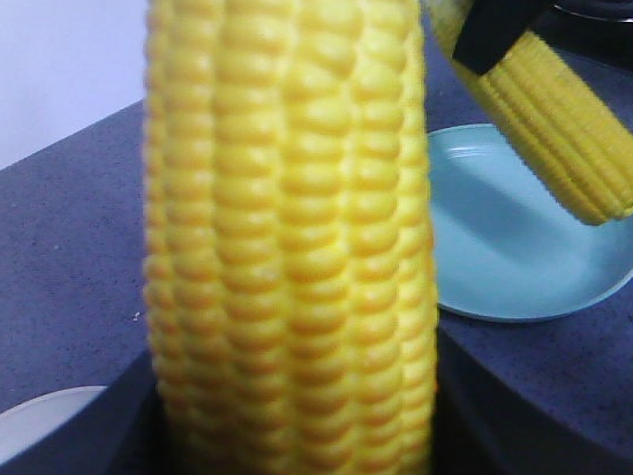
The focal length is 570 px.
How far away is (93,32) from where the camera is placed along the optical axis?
56.7 cm

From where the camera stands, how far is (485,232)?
0.43 meters

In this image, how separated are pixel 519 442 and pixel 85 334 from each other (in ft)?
1.30

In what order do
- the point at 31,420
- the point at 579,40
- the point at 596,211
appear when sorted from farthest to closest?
the point at 579,40 > the point at 31,420 > the point at 596,211

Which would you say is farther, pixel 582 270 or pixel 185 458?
pixel 582 270

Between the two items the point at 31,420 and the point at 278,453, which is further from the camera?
the point at 31,420

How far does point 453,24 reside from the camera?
0.33 m

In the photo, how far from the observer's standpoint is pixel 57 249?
1.588ft

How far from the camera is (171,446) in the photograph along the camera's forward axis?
0.09m

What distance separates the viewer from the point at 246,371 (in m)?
0.08

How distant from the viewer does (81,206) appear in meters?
0.52

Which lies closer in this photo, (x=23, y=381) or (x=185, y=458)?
(x=185, y=458)

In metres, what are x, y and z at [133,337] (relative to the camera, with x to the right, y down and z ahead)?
(-0.132, 0.072, 0.411)

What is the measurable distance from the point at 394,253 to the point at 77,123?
601 millimetres

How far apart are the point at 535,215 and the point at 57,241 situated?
394 millimetres

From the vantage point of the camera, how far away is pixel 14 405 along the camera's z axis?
0.38m

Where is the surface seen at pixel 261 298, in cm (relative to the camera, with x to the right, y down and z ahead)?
(-0.7, 0.8, 7.6)

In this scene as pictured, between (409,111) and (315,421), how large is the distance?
0.149 ft

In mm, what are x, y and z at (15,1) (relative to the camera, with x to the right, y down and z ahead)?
(-275, -215, 505)

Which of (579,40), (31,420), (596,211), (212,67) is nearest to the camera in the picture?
(212,67)

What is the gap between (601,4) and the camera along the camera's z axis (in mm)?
634

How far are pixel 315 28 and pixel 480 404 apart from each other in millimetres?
57

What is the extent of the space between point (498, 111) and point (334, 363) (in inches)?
11.11
